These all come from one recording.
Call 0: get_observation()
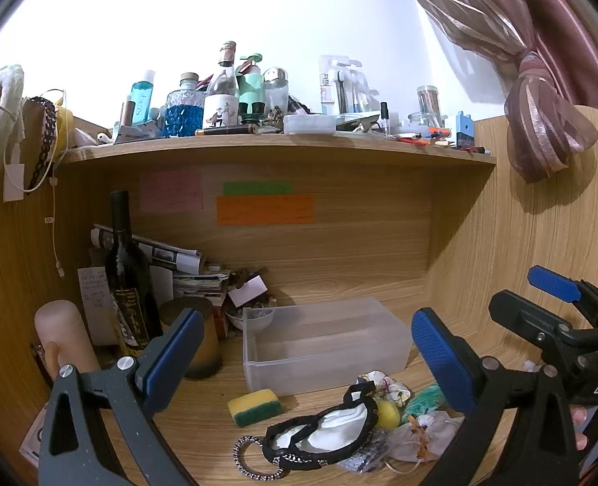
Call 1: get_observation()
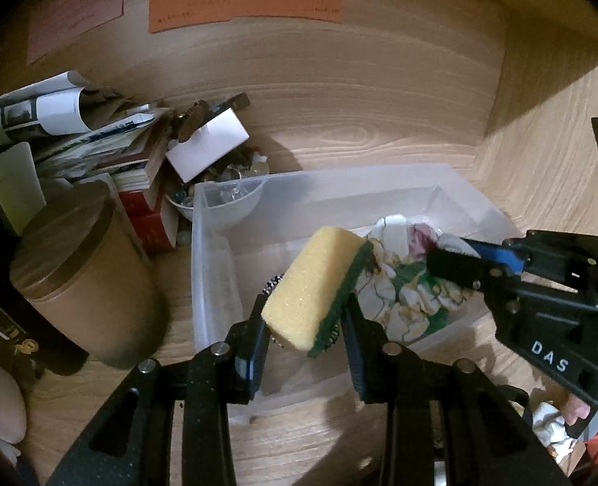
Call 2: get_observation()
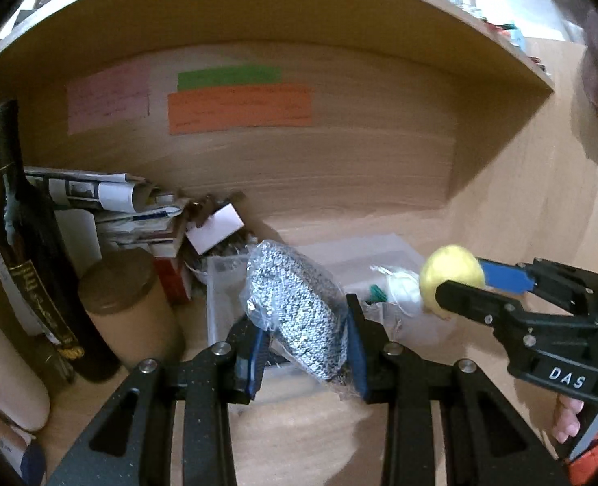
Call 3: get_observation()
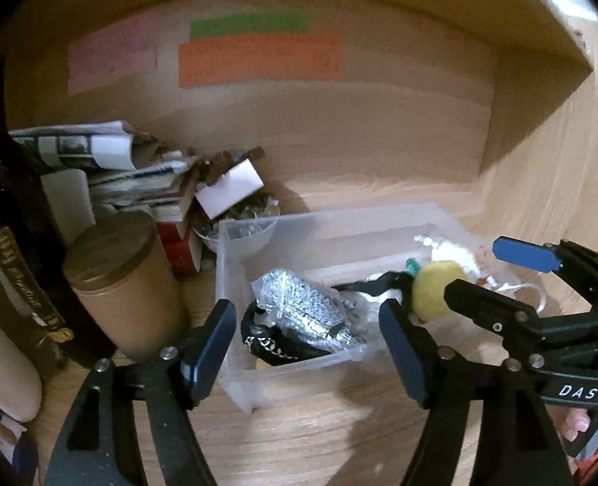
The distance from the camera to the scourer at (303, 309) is 13.5 cm.
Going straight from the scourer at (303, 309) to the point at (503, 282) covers 18.4 cm.
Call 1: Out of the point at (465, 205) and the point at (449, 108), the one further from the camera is the point at (449, 108).
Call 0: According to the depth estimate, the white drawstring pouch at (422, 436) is 18.5 cm from the camera.
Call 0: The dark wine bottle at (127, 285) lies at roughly 27.6 cm from the camera.
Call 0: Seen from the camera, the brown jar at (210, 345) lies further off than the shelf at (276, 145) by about 5.2 cm.
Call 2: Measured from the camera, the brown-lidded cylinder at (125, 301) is 16.2 cm away.
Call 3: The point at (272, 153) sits 31.6 cm from the camera.
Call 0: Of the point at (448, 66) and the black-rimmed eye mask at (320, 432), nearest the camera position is the black-rimmed eye mask at (320, 432).
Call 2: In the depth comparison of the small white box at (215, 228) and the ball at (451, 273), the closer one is the ball.
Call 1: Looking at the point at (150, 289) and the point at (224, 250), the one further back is the point at (224, 250).
